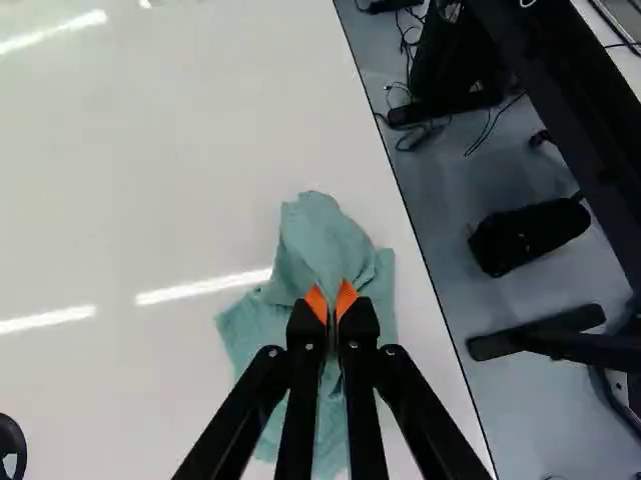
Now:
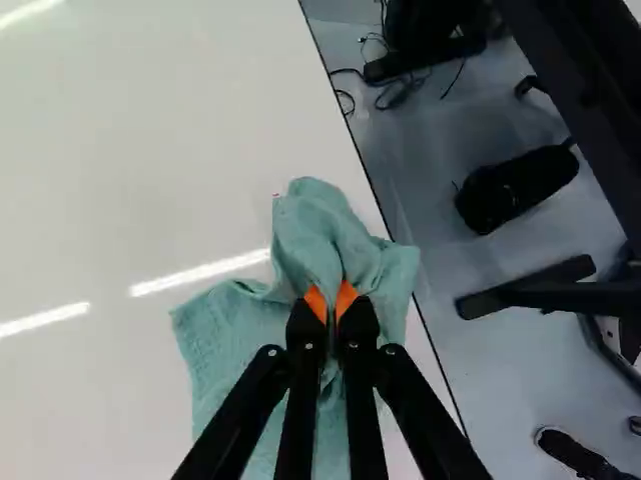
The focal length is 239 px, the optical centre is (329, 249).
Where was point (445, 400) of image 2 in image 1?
[483, 452]
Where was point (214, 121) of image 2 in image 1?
[292, 187]
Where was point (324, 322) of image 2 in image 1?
moved
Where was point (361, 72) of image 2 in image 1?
[385, 116]
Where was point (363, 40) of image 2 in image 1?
[388, 88]
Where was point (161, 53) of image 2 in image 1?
[249, 124]
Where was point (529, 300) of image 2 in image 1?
[541, 345]
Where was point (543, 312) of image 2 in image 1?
[552, 359]
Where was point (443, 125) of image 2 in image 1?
[459, 170]
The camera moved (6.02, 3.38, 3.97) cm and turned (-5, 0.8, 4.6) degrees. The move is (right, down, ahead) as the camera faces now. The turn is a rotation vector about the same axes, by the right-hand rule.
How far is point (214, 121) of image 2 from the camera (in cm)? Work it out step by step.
Same point in image 1: (292, 187)
Lens distortion: small
With the camera's turn undone = (292, 187) rotated by (5, -0.8, -4.6) degrees = (282, 167)
Disparity in x = 282 - 214 = 68 px
Pixels from centre = 282 - 329 = -47 px
Depth = (focal length × move right - pixels from centre × move ahead) / disparity = (239 × 6.02 - (-47) × 3.97) / 68 = (1438.78 - (-186.59)) / 68 = 1625.37 / 68 = 23.9 cm
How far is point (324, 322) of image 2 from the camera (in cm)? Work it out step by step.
Same point in image 1: it moved, so can't triangulate
Depth by eye ≈ 14.0 cm
